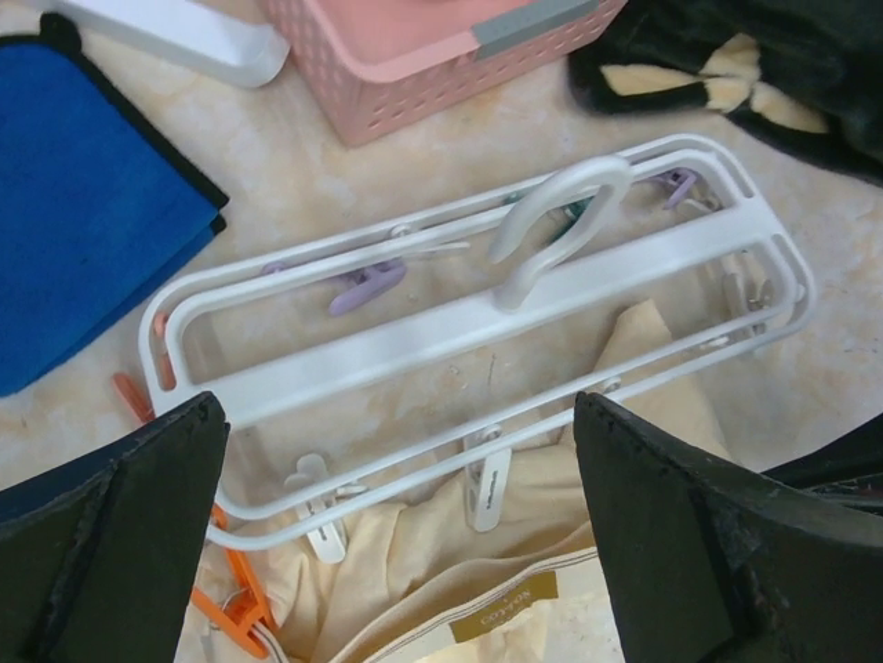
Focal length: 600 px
(1) With the least rotation, the arm should get the blue cloth located at [13, 206] off the edge of the image. Should the camera yaw left or right?
Solution: Right.
(2) If the gripper swept sideways toward the small white clip located at [489, 470], which of its sides, left or right, would the gripper reach first, as seen from the camera?
Solution: Left.
(3) Judged from the camera's view, is the sentence 'the small white clip located at [489, 470] is not on the gripper's right' false or true?
Solution: False.
